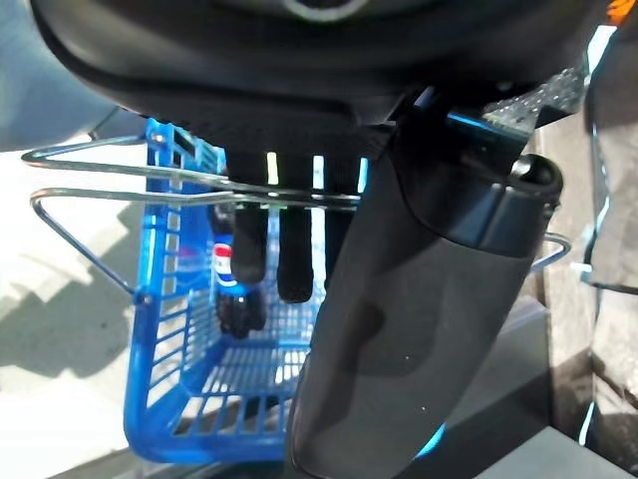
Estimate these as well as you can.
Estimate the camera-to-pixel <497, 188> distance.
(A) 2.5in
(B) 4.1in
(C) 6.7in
A
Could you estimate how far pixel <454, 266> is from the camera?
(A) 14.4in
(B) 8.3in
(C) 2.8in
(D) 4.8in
C
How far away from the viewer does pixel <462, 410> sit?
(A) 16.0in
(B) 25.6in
B
